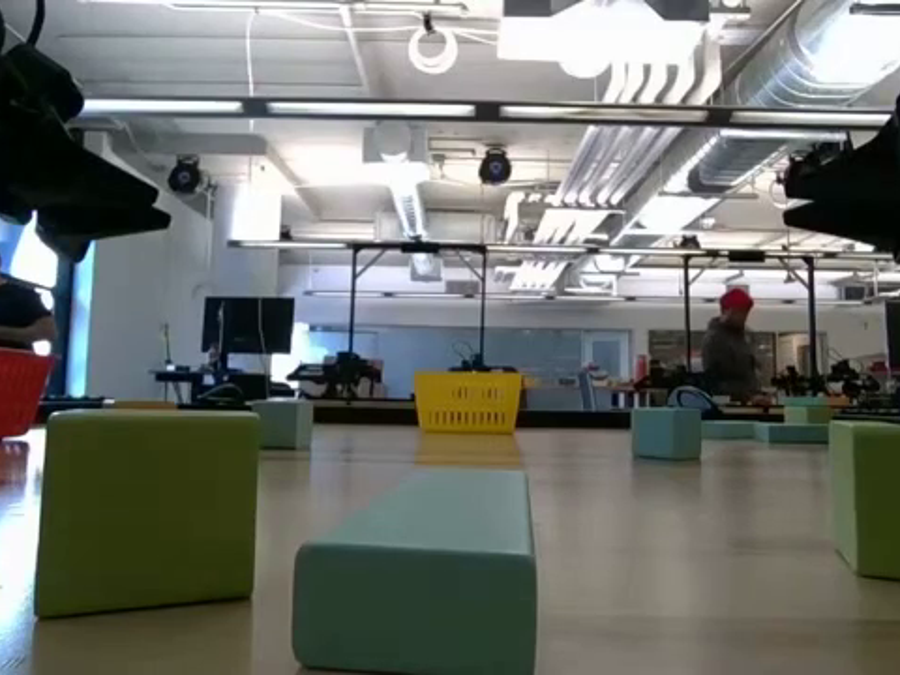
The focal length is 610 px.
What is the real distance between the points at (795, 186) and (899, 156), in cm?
6.0
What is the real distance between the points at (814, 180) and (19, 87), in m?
0.51
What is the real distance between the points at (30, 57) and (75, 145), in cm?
8.0
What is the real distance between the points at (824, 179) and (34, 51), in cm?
54.3
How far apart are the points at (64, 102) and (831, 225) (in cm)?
57.0
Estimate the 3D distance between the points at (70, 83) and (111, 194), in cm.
10.8
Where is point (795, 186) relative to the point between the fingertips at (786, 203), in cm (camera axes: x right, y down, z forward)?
-0.6, -0.7, -2.4
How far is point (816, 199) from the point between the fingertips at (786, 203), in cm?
3.1
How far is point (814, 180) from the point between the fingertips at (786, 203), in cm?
3.3
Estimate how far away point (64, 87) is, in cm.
43.2
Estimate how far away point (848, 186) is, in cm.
40.8
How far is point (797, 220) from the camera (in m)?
0.47
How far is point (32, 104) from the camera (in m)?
0.41
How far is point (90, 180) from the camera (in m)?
0.40
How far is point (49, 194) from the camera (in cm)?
37.9
